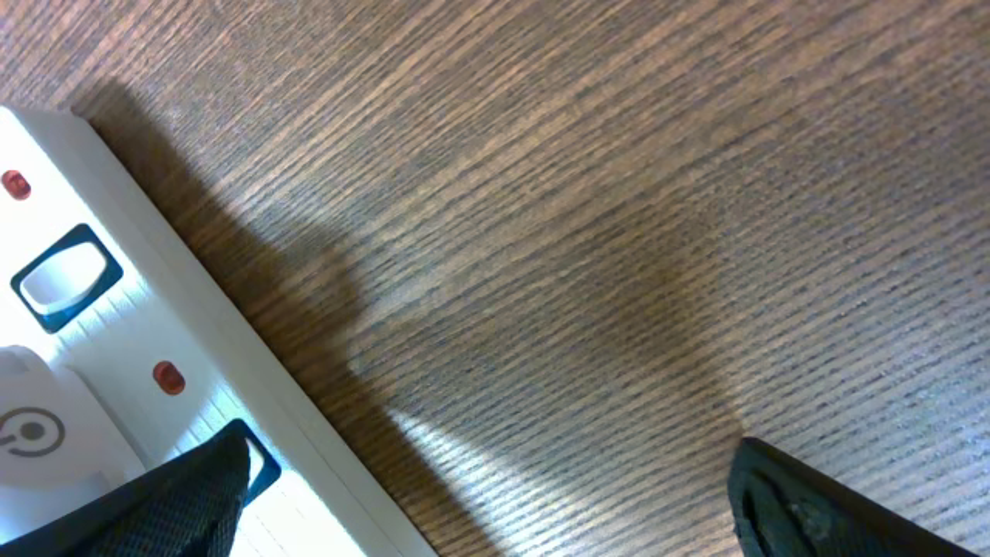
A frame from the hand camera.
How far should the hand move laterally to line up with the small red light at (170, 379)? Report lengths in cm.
6.5 cm left, approximately.
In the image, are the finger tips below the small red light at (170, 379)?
Yes.
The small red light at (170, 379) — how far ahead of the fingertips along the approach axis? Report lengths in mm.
About 11 mm.
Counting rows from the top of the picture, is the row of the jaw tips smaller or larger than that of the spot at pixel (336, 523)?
The row number is smaller for the jaw tips.
